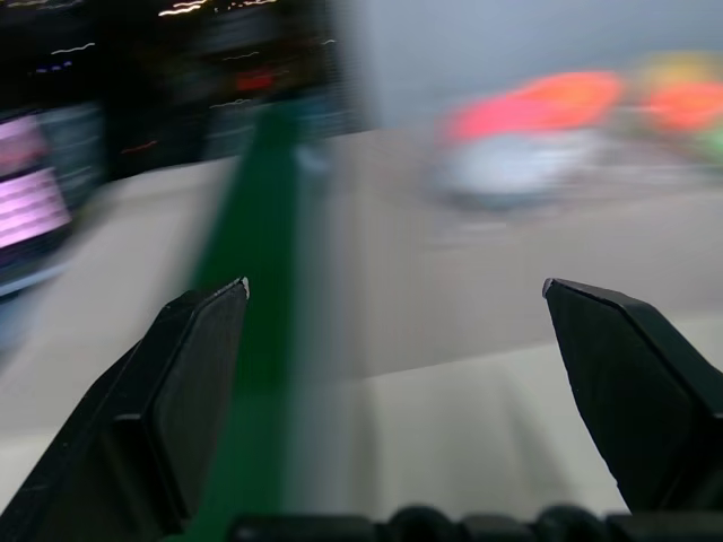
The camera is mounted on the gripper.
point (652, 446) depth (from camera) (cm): 6.8
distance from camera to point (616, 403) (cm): 7.7
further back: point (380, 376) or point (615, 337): point (380, 376)
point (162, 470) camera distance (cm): 6.3
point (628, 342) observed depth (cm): 7.4
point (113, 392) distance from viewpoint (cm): 6.2
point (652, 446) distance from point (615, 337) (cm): 1.8
